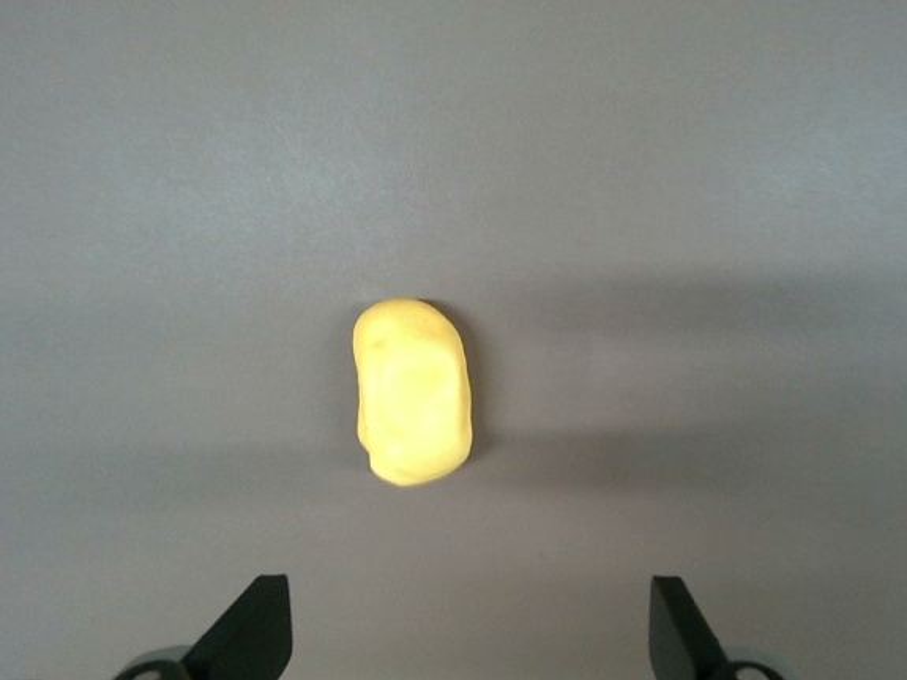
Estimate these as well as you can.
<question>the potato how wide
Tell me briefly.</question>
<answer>About 5.0 cm.</answer>
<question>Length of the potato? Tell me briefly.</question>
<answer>About 8.6 cm.</answer>
